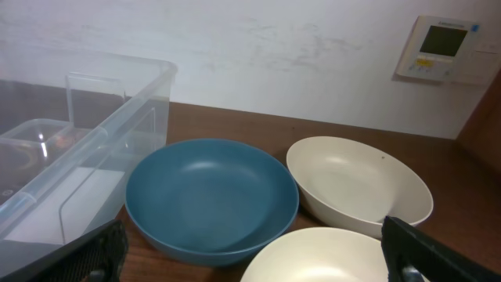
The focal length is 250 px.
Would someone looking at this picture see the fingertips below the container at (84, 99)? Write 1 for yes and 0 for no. 1
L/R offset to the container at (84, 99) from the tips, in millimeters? left 280
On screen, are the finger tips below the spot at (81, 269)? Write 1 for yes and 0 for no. 0
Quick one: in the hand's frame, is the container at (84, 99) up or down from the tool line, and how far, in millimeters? down 43
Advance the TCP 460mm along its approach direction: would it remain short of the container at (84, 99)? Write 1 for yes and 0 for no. 0
